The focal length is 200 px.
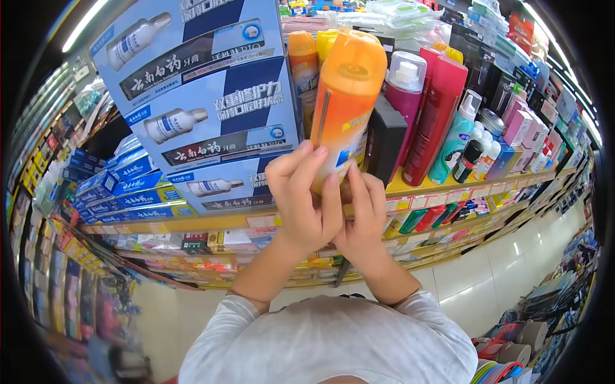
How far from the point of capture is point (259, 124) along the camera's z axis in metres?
0.227

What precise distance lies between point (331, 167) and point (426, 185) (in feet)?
0.932

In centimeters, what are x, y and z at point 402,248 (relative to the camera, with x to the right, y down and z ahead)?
(41.3, 22.1, 74.4)

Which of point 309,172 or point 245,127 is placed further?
point 245,127

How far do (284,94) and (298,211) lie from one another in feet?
0.427

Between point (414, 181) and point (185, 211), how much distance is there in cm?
48.1

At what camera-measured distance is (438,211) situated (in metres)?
0.478

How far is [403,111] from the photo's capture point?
23.5 centimetres

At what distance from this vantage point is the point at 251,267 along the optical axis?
326 millimetres

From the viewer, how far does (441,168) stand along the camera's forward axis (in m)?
0.337

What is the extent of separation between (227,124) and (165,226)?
0.345 meters

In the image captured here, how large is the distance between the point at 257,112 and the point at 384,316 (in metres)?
0.351

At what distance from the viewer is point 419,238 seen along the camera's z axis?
0.595 metres

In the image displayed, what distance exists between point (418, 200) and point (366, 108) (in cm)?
30.1

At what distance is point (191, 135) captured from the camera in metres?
0.222

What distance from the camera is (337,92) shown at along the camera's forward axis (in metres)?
0.135

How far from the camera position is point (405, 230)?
576 mm

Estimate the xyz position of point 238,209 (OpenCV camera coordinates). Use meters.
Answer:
(-0.131, 0.026, 0.372)

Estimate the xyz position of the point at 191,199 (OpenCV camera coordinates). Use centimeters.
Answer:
(-21.8, 0.5, 33.3)
